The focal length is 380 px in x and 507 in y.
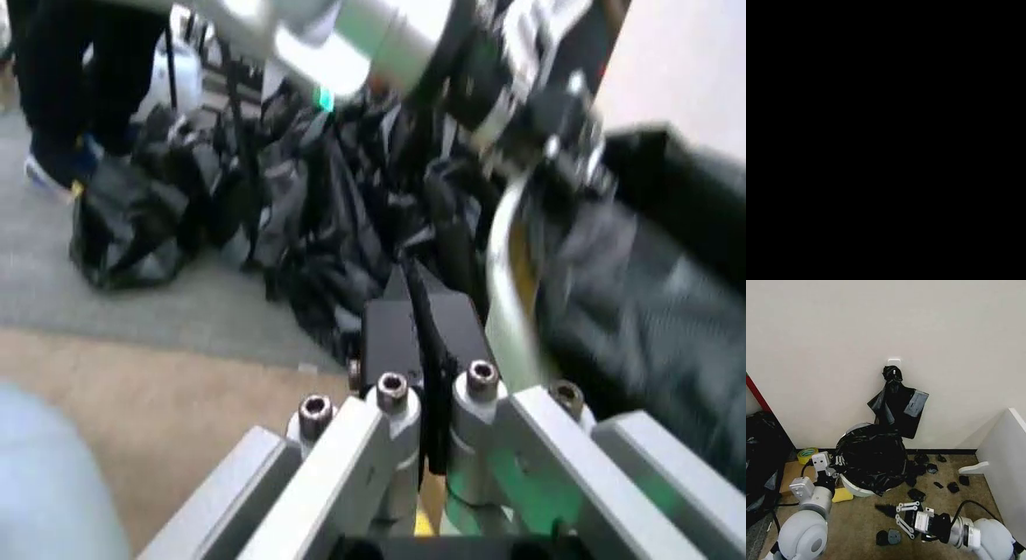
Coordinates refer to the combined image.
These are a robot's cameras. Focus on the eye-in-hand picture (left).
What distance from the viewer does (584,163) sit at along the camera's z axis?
25.6 centimetres

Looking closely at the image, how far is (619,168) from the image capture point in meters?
0.271

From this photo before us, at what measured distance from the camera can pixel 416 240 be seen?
0.804 meters
